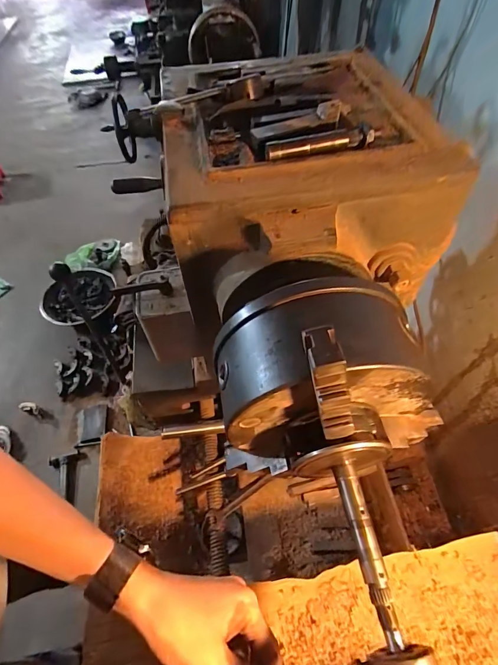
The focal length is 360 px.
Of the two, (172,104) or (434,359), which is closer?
(172,104)

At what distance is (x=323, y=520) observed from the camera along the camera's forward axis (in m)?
0.633

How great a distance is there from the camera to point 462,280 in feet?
3.076

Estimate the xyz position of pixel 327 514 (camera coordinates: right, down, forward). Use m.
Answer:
(0.139, 0.320, 0.640)

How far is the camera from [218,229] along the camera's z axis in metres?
0.375

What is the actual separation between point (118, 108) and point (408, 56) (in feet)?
3.301

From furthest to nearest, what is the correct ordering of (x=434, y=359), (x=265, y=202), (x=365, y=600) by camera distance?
1. (x=434, y=359)
2. (x=365, y=600)
3. (x=265, y=202)

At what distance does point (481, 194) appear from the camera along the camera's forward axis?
823 millimetres

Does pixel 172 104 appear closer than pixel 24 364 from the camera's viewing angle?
Yes

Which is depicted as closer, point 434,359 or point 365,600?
point 365,600

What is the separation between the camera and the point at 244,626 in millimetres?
280

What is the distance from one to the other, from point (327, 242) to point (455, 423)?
0.911m

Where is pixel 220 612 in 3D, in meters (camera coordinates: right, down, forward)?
(-0.022, 0.212, 0.276)

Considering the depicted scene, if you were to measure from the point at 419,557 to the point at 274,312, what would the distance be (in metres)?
0.354

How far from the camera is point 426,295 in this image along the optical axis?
3.473 feet

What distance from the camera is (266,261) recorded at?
0.353 m

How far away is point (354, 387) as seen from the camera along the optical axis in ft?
0.952

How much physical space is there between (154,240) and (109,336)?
0.497 meters

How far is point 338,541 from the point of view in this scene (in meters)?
0.597

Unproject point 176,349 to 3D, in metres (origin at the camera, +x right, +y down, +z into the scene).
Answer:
(-0.116, 0.028, 0.582)

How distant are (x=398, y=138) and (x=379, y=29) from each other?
3.528 feet

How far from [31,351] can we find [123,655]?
130.7cm

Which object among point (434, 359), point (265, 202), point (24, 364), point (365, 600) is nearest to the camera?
point (265, 202)
